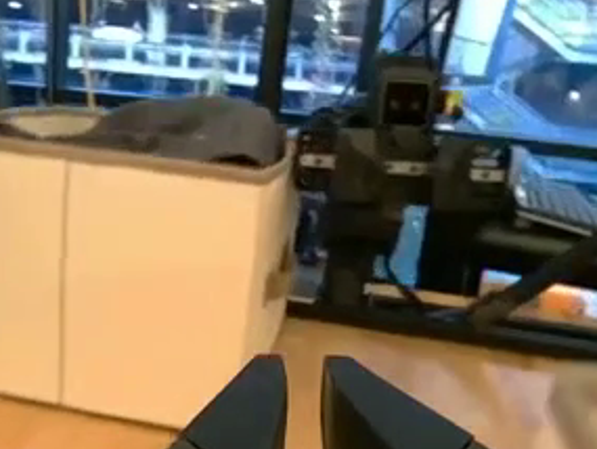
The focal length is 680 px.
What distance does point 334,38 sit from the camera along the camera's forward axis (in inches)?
133.51

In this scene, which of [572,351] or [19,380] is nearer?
[19,380]

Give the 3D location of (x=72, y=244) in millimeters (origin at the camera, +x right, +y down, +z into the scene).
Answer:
(-164, 14, 478)

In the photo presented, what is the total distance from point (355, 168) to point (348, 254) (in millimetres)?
202

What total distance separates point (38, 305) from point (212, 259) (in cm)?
14.2

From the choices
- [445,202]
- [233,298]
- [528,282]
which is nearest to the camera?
[233,298]

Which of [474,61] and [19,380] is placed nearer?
[19,380]

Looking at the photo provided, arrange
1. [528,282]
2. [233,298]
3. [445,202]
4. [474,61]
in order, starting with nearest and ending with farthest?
[233,298], [445,202], [528,282], [474,61]

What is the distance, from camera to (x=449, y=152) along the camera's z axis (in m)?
0.590

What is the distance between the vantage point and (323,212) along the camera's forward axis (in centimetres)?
73.9

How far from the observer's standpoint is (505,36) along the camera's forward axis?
11.667 feet

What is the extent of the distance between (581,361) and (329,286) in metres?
0.293

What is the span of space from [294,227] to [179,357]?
0.196 meters

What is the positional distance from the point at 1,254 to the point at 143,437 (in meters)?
0.174

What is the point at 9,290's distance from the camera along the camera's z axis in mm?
491

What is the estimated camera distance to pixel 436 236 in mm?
1111

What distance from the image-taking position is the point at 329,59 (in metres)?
3.400

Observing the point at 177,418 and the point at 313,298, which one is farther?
the point at 313,298

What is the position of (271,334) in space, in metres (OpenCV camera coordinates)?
(-0.026, 0.102, 0.623)

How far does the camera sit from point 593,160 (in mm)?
3615

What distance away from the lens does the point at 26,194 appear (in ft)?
1.550

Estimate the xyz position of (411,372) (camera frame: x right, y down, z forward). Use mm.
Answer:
(113, 150, 691)

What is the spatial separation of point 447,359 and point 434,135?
0.254 meters
